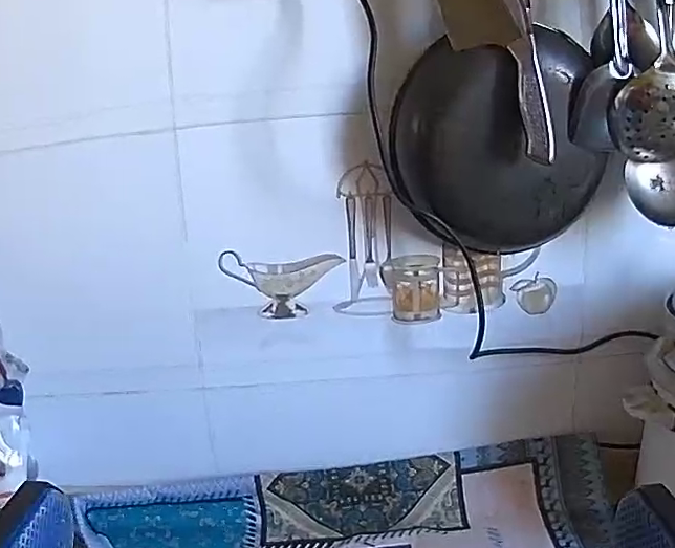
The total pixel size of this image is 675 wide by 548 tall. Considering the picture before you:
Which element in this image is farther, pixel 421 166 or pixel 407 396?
pixel 407 396

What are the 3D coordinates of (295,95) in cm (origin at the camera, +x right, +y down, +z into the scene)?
(-4.4, -18.3, 64.9)

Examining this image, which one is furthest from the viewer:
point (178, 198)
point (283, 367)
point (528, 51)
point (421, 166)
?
point (283, 367)

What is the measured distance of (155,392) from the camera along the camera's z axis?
72.3cm

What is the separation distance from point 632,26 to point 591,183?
0.553ft

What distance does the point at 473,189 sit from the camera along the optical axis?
0.605 meters

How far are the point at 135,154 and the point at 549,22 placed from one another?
0.462 metres

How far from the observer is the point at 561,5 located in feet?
2.050

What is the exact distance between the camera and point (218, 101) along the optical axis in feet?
2.122

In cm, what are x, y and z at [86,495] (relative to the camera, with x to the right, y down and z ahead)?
(-31.1, 27.0, 72.3)

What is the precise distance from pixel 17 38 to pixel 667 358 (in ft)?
2.527

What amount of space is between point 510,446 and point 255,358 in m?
0.328

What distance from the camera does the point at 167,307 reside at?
2.295ft

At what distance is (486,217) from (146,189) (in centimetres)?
35.4

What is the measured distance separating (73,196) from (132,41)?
0.179m

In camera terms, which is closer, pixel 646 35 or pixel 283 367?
pixel 646 35

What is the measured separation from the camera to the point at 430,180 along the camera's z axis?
607 mm

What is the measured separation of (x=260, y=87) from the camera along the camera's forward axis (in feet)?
2.116

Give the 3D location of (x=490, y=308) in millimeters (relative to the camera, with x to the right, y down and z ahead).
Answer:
(171, 38, 712)

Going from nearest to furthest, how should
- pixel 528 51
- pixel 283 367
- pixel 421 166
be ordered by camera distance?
pixel 528 51
pixel 421 166
pixel 283 367

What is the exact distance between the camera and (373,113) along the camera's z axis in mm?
655

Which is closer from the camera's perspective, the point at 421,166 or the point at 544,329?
the point at 421,166

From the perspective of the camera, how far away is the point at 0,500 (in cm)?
61.3
